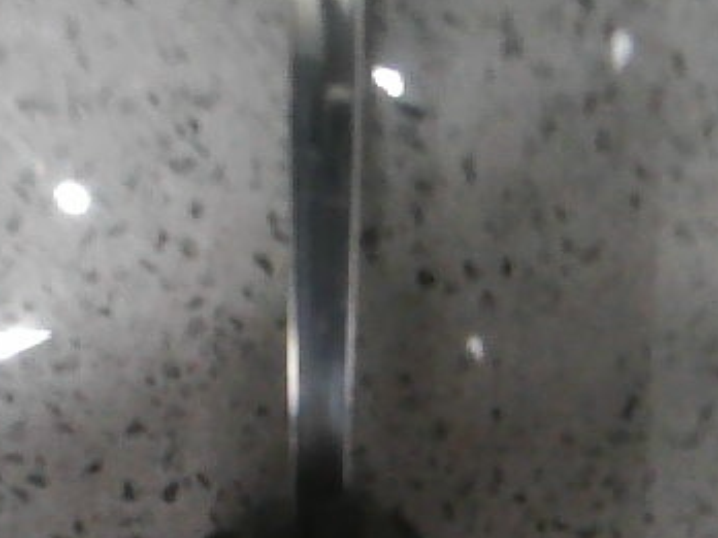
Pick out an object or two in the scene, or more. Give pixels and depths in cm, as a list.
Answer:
- spoon [327,165]: 11.3 cm

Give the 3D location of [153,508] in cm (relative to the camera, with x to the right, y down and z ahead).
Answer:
(-2.5, 2.9, 11.9)

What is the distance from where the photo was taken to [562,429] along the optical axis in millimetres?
127

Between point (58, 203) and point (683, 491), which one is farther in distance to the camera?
point (683, 491)

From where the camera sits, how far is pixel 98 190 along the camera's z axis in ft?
0.367

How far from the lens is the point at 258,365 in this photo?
0.118 meters

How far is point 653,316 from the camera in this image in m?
0.127

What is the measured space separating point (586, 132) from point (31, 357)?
0.069m

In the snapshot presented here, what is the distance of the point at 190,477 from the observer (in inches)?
4.68

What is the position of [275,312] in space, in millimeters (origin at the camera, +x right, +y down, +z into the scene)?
(-10, 5, 117)

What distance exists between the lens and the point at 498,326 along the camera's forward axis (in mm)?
123

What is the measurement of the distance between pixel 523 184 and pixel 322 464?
40 millimetres

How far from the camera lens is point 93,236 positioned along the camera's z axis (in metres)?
0.113

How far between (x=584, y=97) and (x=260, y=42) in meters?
0.038

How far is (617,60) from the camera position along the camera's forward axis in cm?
12.1

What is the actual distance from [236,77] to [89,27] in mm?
16
